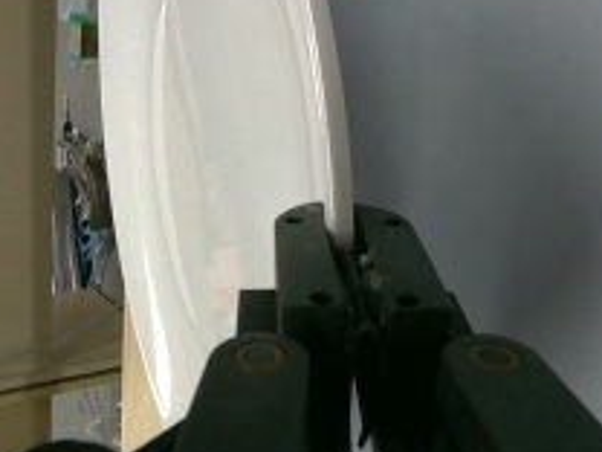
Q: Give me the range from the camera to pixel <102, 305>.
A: 1757 millimeters
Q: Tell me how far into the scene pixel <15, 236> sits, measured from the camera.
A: 1371 millimeters
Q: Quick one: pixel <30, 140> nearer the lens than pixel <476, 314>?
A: Nope
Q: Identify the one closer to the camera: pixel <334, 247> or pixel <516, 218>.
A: Pixel <334, 247>
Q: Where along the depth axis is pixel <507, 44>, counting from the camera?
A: 144 millimeters
